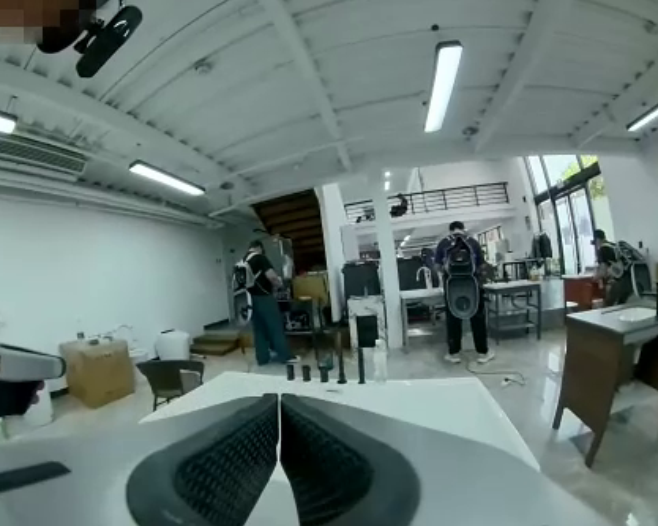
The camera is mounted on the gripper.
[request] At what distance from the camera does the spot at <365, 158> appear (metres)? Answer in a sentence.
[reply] The spot at <365, 158> has a depth from the camera of 3.32 metres.
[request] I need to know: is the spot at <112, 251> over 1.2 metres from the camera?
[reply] Yes.
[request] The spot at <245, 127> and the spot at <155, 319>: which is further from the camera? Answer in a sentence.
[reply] Comparing how far the spot at <245, 127> and the spot at <155, 319> are from the camera, the farther is the spot at <155, 319>.
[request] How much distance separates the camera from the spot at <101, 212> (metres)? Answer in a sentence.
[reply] The camera is separated from the spot at <101, 212> by 2.17 metres.
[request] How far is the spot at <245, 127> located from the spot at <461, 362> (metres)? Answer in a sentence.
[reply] distance from the spot at <245, 127> to the spot at <461, 362> is roughly 3.42 metres
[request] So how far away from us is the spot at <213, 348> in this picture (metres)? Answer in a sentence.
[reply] The z-distance from the camera to the spot at <213, 348> is 3.33 metres.
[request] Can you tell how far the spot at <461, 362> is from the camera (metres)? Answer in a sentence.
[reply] The photo places the spot at <461, 362> at a depth of 2.42 metres.
